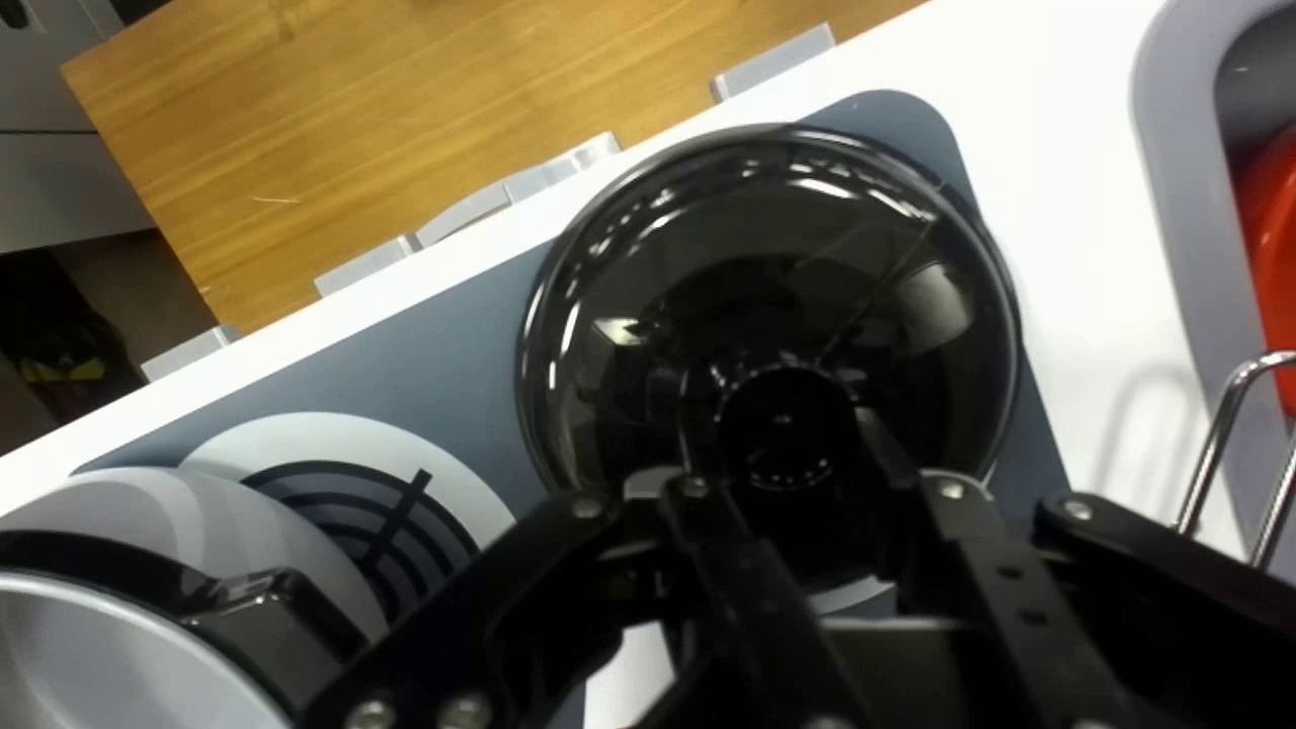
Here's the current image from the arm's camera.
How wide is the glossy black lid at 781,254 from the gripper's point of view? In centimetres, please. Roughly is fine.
11
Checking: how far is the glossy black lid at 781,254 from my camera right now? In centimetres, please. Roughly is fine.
16
